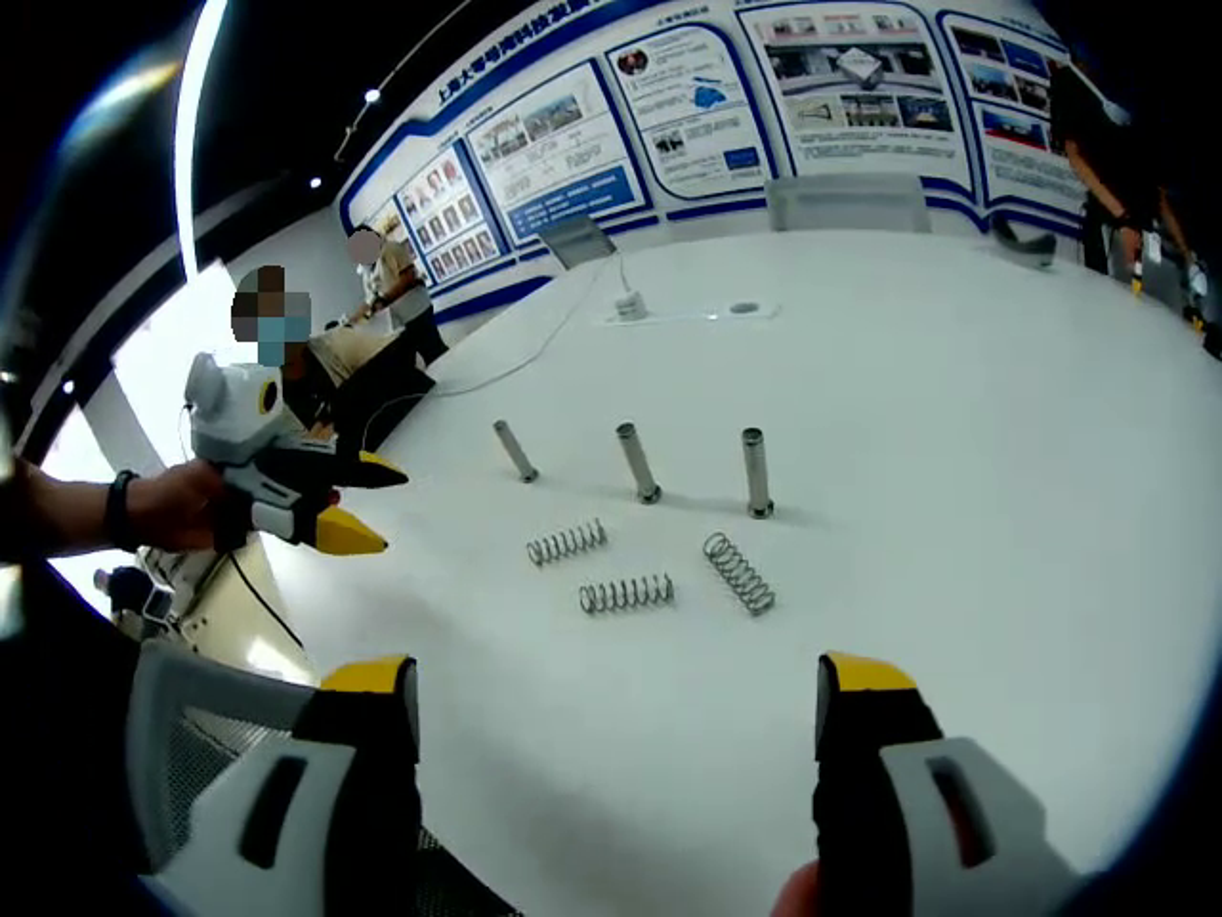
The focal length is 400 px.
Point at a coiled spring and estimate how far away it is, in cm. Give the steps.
Location: (558, 545)
Edges: (529, 556), (604, 530)
Span in the image = sqrt((604 - 529)**2 + (556 - 530)**2) = 79 px
True span ~ 5.5 cm
Depth = focal length * true span / span in the image = 400 * 5.5 / 79 = 27.8 cm
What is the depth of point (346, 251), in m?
3.170
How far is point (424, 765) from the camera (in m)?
0.163
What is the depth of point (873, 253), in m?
0.559
